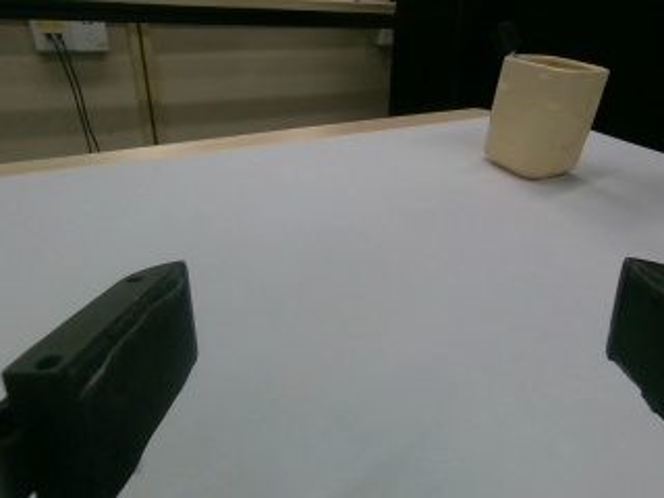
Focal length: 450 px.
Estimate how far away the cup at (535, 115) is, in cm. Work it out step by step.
Real size ≈ 9.5 cm
Edges: (494, 105), (589, 128)
Apparent size = √((589 − 494)² + (128 − 105)²) = 98 px
Depth = focal length × real size / apparent size = 450 × 9.5 / 98 = 43.6 cm
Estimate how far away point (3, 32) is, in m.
1.110
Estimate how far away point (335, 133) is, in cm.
59.1
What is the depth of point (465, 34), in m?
1.273
